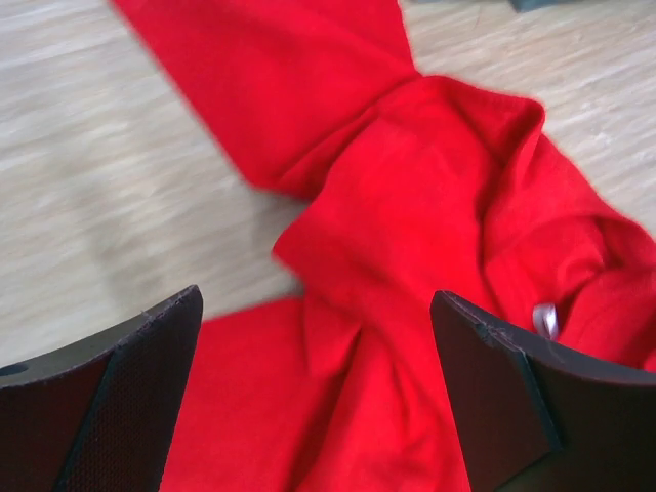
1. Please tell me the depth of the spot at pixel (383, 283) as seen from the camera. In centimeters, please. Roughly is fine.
Close to 20 cm.
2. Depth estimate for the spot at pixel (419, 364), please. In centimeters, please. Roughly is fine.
About 21 cm.
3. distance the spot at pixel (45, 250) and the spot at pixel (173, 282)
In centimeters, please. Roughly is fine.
6 cm or so.
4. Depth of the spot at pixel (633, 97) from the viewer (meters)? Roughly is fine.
Its depth is about 0.28 m.
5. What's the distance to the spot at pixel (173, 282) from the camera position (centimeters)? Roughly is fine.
Somewhere near 21 cm.
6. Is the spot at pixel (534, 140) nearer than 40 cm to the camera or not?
yes
